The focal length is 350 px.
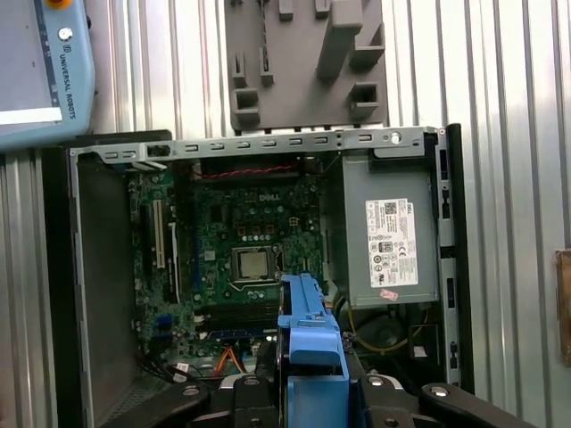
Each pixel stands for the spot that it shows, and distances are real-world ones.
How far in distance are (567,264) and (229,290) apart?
0.448 metres

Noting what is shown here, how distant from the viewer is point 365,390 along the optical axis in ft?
0.353

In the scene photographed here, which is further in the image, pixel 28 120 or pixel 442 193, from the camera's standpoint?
pixel 28 120

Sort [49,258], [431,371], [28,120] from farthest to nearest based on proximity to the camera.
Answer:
[28,120], [431,371], [49,258]

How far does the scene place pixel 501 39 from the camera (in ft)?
1.550

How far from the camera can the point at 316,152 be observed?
0.302m

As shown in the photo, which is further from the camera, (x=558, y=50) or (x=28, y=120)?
(x=558, y=50)

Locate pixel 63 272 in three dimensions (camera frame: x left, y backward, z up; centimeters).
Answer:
(18.9, -29.8, -4.6)

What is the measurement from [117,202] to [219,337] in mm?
202

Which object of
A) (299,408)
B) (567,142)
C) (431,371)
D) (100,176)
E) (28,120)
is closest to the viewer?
(299,408)

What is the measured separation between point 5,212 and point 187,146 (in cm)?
34.5

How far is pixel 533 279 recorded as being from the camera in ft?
1.554

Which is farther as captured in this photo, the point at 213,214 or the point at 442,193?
the point at 213,214

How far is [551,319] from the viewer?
0.474 m

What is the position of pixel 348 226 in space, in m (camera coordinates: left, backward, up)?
(-0.056, -0.314, -0.008)

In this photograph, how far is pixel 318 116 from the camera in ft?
1.520

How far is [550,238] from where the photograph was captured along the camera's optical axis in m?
0.473

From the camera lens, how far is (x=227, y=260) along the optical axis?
453mm

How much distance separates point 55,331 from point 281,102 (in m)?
0.354

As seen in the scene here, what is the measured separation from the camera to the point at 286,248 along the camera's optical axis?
454 millimetres

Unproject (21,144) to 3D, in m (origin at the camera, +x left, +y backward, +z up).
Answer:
(0.335, -0.443, 0.094)

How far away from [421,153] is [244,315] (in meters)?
0.284

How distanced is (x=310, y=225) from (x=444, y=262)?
183 millimetres
